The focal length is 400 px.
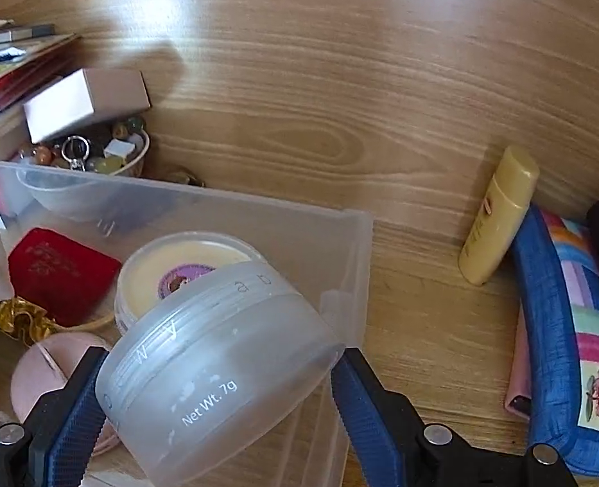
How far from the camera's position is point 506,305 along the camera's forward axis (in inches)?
10.96

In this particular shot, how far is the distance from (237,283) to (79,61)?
311mm

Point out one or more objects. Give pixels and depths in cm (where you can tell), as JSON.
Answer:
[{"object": "frosted jar", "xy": [215, 376], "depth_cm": 7.6}, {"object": "clear bin", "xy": [347, 293]}]

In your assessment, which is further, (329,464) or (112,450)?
(112,450)

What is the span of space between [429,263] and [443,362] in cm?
9.0

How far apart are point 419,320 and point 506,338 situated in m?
0.071

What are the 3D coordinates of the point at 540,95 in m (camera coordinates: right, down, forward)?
(0.179, -0.105, 0.235)

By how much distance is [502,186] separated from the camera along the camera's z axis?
0.795ft

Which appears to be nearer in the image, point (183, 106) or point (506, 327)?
point (506, 327)

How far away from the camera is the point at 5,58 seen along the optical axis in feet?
0.712

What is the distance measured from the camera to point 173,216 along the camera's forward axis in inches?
8.78

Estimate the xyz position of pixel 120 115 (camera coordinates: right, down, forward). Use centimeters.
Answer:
(-13.3, -10.0, 27.0)

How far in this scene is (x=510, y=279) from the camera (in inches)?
11.81

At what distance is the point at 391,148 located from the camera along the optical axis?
29.1 centimetres

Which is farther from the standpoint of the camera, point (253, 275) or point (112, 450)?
point (112, 450)

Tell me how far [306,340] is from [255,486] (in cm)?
12.4

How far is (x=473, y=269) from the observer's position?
284mm

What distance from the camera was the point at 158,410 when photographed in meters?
0.074
